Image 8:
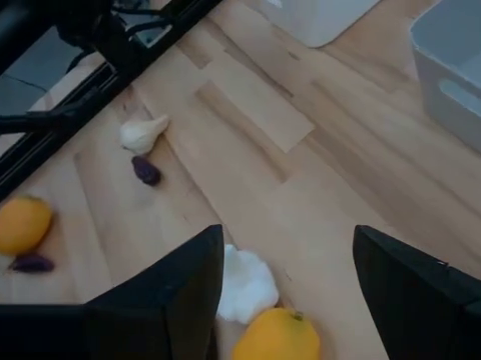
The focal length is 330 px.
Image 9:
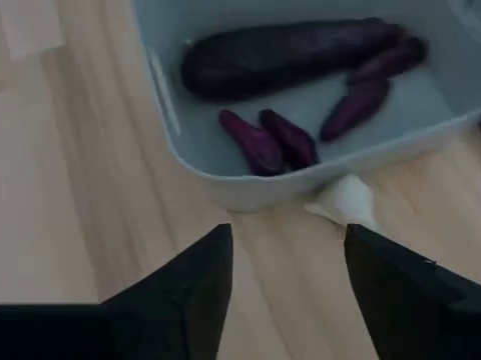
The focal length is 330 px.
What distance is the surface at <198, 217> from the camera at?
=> about 20.8 centimeters
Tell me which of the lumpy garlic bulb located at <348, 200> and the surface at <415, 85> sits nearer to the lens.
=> the lumpy garlic bulb located at <348, 200>
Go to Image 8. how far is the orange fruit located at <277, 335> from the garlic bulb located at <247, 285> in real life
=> about 4.5 centimeters
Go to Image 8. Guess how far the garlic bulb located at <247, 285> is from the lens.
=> about 24.7 centimeters
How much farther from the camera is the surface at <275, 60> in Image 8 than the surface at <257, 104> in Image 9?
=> 17.5 centimeters
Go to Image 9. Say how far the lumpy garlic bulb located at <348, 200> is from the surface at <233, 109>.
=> about 9.7 centimeters
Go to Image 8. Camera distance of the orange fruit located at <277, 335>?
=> about 21.3 centimeters
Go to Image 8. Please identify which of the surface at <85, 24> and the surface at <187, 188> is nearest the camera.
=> the surface at <187, 188>
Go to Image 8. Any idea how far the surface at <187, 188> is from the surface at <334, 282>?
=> about 19.2 centimeters
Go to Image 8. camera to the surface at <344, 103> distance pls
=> about 32.4 centimeters
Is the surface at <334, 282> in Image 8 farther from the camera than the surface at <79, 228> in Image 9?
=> yes
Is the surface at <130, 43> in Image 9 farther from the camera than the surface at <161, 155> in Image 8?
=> no
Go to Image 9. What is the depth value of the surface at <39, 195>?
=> about 21.8 centimeters
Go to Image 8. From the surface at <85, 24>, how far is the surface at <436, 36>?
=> about 42.5 centimeters
